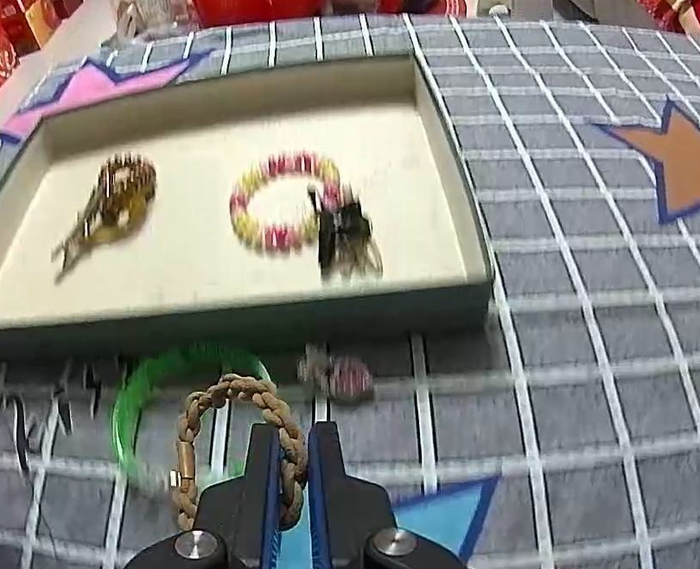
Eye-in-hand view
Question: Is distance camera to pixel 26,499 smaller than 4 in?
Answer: Nope

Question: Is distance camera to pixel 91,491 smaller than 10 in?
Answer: Yep

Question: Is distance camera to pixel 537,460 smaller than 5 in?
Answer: Nope

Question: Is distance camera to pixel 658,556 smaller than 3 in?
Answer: Nope

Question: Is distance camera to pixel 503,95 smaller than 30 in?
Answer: Yep

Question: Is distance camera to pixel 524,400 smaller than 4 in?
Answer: Nope

